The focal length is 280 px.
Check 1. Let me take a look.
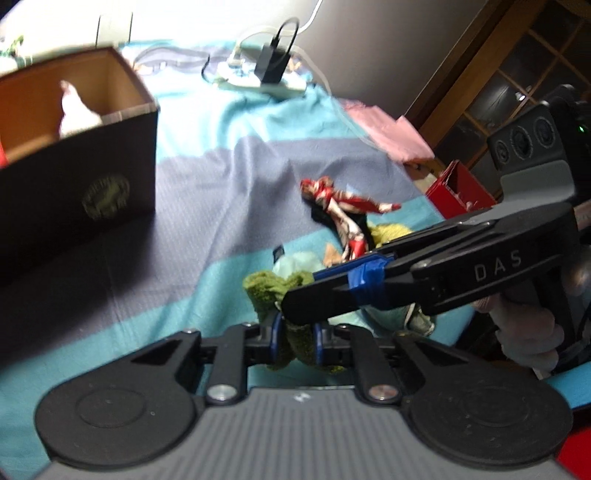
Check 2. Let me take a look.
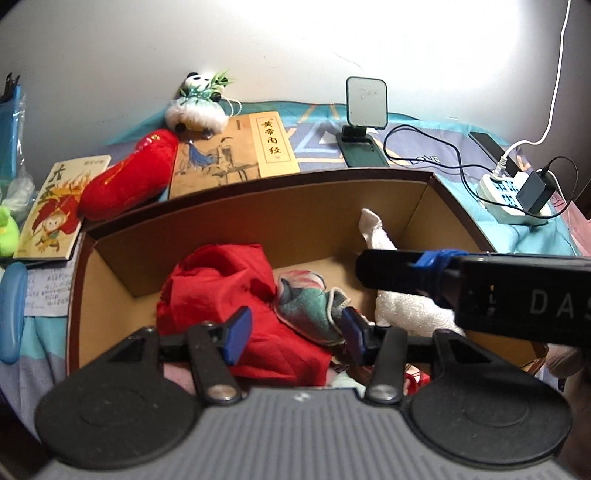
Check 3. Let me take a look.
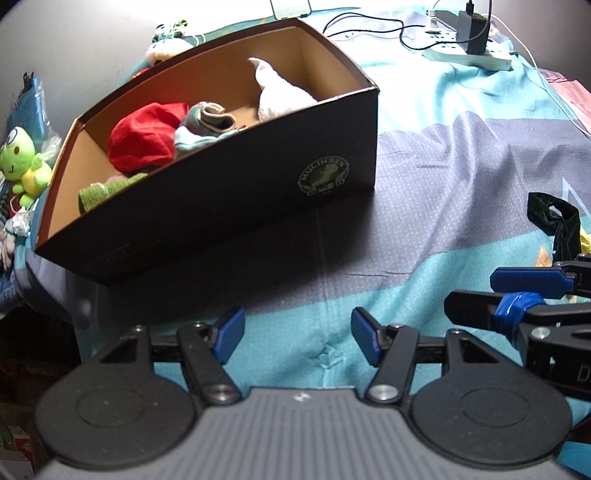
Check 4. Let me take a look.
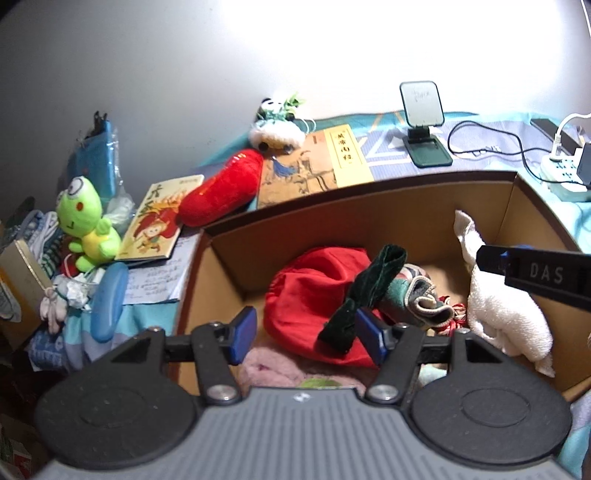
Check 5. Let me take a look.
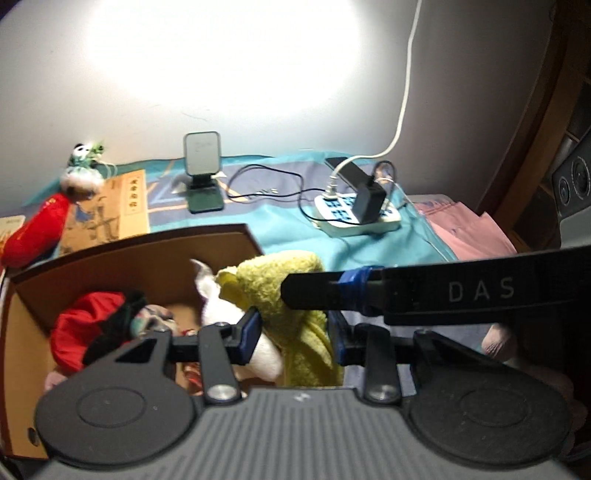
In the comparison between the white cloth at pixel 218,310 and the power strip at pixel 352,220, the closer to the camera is the white cloth.
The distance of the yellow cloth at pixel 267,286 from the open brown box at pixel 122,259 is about 0.22 m.
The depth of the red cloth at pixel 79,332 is 0.20 m.
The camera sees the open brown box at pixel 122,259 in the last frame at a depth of 0.27 m.
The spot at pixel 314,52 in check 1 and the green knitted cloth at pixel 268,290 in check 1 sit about 0.87 m from each other.
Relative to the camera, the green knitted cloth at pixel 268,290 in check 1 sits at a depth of 0.15 m.
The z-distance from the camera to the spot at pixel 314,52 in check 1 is 0.73 m.
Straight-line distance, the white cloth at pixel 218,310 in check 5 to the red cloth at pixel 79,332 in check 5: 0.16 m.
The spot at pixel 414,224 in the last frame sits 0.57 m from the camera.
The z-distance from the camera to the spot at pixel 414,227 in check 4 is 0.26 m.
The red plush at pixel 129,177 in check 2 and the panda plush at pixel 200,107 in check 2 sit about 0.15 m from each other.
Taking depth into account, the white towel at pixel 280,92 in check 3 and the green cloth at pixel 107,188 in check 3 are 0.20 m apart.
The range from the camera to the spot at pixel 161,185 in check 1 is 0.26 m.
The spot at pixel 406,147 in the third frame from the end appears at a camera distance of 0.26 m.
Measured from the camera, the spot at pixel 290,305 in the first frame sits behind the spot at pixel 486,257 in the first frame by 0.05 m.
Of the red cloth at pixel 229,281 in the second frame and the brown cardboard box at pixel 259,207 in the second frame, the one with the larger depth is the brown cardboard box.
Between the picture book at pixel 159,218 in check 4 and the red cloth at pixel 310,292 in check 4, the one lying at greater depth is the picture book.
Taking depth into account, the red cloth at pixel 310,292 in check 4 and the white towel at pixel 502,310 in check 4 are 0.17 m apart.
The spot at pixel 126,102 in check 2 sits 0.38 m from the camera.
